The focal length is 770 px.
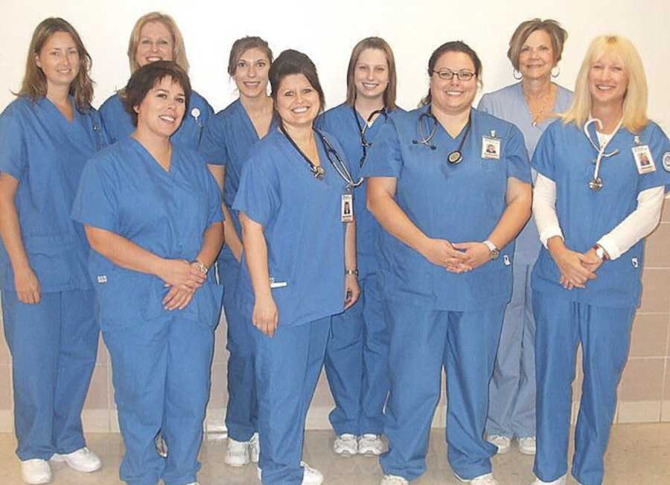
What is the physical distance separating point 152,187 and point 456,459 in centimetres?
140

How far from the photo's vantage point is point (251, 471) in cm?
286

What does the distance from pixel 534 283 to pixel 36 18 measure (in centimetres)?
211

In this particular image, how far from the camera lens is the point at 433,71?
2.46 metres

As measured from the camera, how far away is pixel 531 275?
271cm

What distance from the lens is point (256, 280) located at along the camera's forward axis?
7.57 feet

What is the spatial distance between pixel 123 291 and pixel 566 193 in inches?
55.1

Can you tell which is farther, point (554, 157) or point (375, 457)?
point (375, 457)

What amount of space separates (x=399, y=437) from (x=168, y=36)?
5.35ft

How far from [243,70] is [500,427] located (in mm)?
1676

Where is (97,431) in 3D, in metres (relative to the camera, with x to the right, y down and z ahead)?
(-0.99, 0.79, 3.22)

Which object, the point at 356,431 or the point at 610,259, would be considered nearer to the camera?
the point at 610,259

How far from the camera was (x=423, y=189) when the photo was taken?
2418 mm

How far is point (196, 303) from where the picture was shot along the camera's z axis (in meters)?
2.35

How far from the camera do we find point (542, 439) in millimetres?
2598

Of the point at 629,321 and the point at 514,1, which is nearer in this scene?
the point at 629,321

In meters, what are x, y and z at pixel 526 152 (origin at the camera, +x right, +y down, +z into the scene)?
(0.63, -0.30, 2.53)

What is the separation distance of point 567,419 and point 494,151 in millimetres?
928

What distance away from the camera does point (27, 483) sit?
108 inches

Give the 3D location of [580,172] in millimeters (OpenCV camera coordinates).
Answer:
(760, -218, 2395)

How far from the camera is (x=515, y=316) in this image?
9.62 feet
